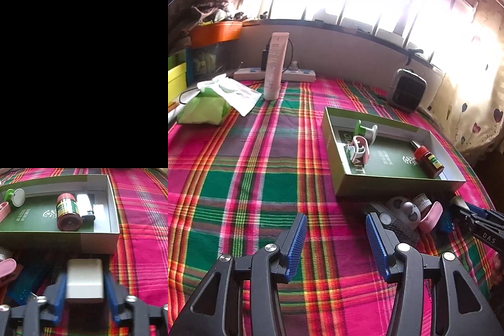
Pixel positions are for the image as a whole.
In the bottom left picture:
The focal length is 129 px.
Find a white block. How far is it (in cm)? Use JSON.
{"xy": [85, 280], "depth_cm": 10.5}
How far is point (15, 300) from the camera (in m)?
0.102
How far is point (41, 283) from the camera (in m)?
0.123
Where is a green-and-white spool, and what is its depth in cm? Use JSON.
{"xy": [15, 197], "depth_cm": 19.7}
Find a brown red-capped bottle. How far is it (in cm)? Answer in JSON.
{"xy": [68, 214], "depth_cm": 14.4}
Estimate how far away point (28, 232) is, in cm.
12.2
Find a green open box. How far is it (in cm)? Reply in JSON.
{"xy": [35, 239], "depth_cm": 13.1}
